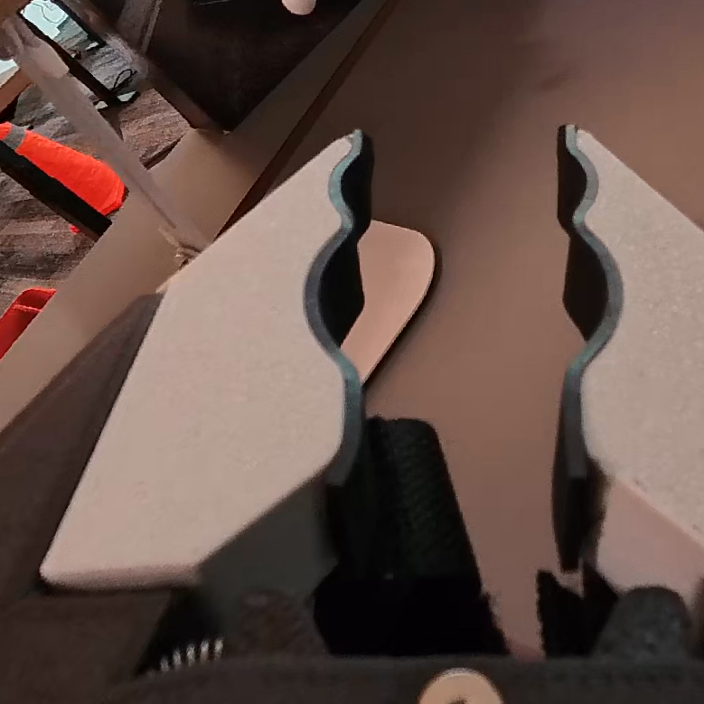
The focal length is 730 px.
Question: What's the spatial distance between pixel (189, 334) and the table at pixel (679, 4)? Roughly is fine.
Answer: approx. 26 cm

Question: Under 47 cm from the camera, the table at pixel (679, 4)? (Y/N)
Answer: Y

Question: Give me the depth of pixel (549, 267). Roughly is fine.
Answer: approx. 23 cm

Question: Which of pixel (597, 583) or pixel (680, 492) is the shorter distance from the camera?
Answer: pixel (680, 492)

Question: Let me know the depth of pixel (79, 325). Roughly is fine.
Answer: approx. 45 cm

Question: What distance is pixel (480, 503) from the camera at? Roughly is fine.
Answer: approx. 20 cm

